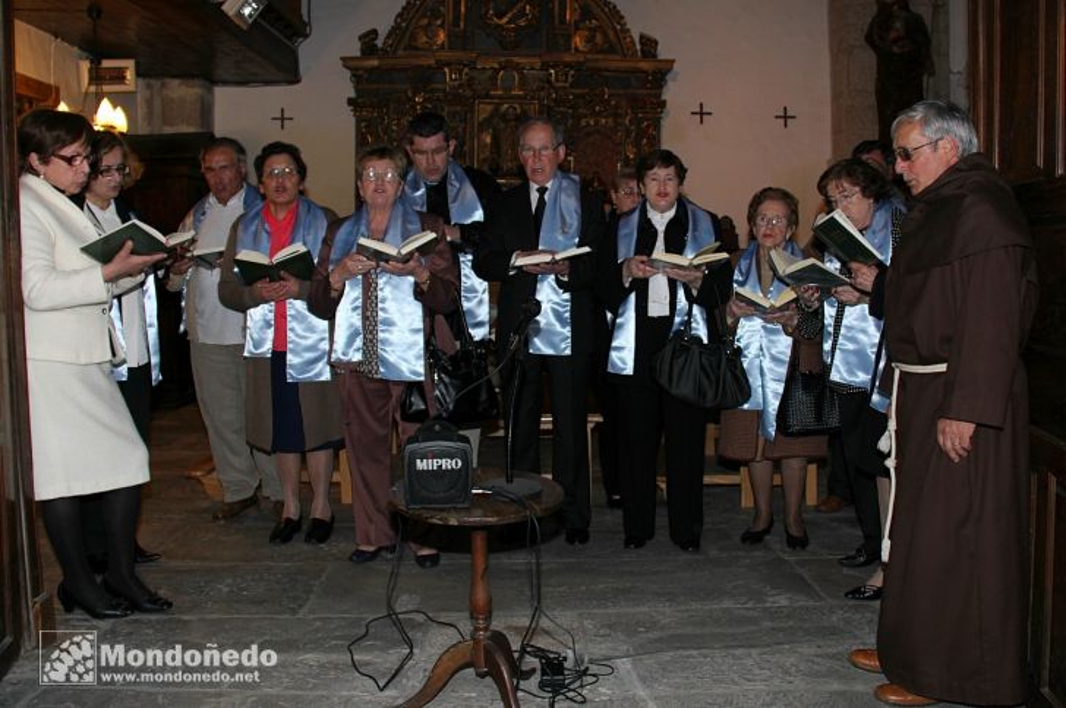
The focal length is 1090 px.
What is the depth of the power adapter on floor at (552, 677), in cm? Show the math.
Edges: (552, 656), (552, 693)
Actual size ≈ 11.3 cm
Size in pixels = 693 − 656 = 37 px
Distance from the camera = focal length × actual size ÷ size in pixels = 1090 × 11.3 ÷ 37 = 332.9 cm
